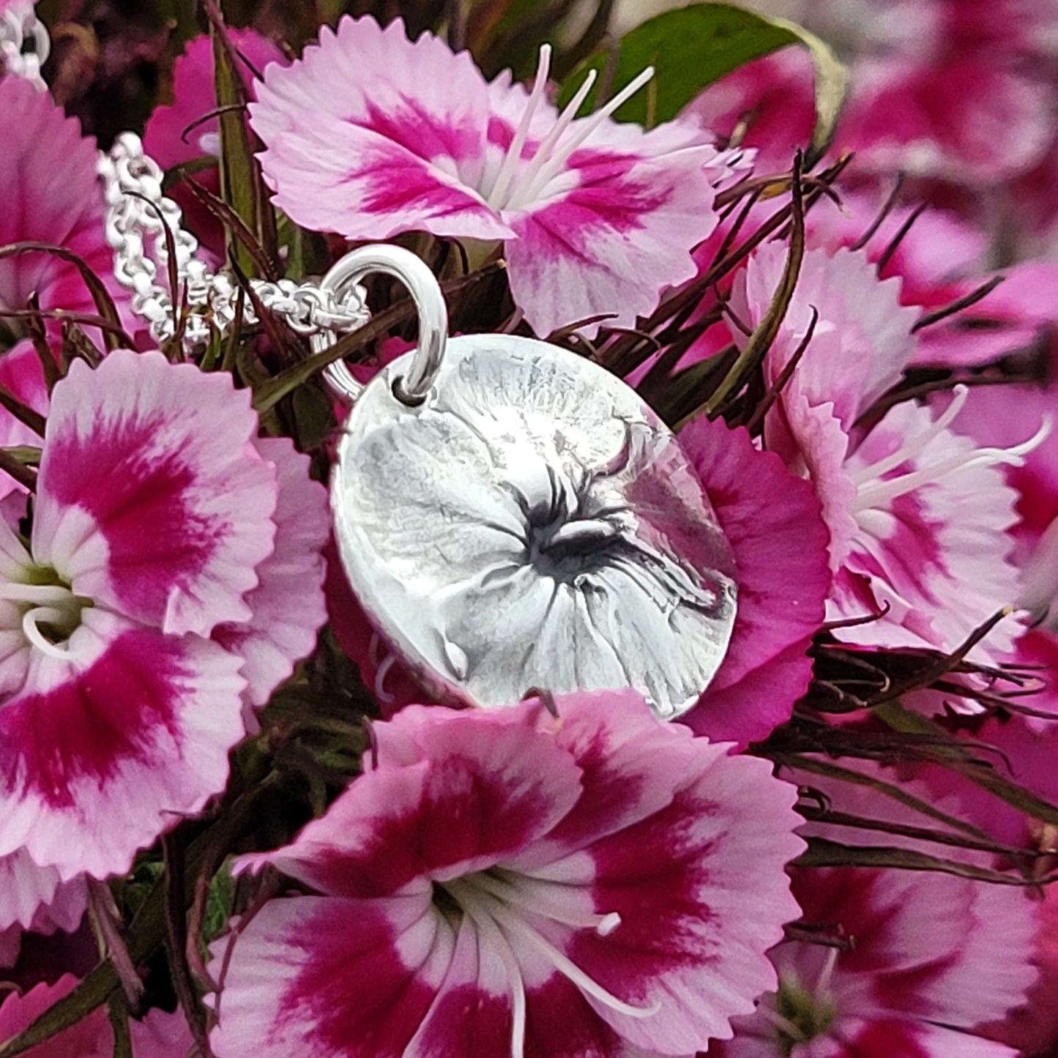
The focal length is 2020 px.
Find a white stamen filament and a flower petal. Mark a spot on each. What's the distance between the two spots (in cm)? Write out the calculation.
White stamen filament: at (936, 470), depth ≈ 9.1 cm
Flower petal: at (425, 791), depth ≈ 7.3 cm
Gap across the image ≈ 2.5 cm
Depth gap = 9.1 - 7.3 = 1.8 cm
Straight-line distance = √(gap across the image² + depth gap²) = √(2.5² + 1.8²) = 3.1 cm
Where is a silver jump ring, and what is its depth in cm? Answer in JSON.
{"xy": [422, 304], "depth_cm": 8.3}
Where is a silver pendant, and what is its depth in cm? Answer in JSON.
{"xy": [523, 518], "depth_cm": 8.0}
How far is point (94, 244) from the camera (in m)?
0.10
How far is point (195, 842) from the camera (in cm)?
8.4
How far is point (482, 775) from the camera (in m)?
0.07
